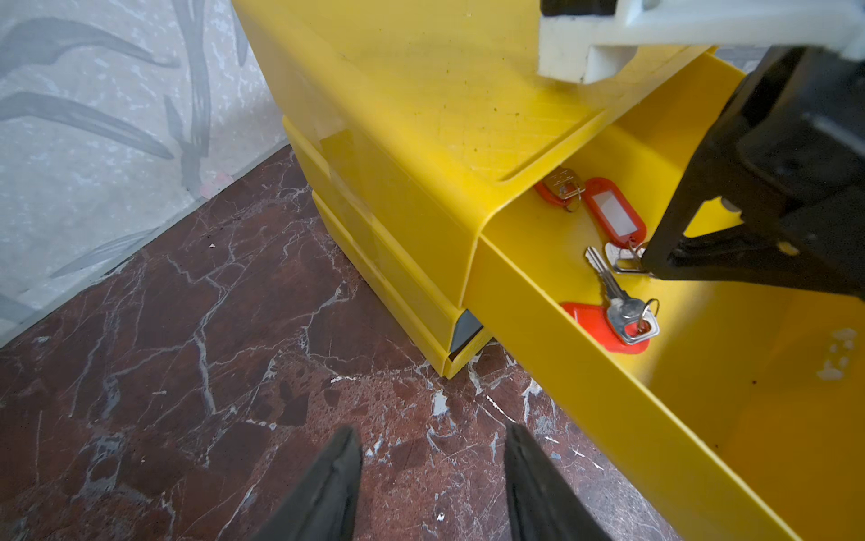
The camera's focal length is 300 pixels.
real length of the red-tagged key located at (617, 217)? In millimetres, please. roughly 48 mm
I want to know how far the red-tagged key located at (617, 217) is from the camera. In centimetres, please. roughly 18.1 cm
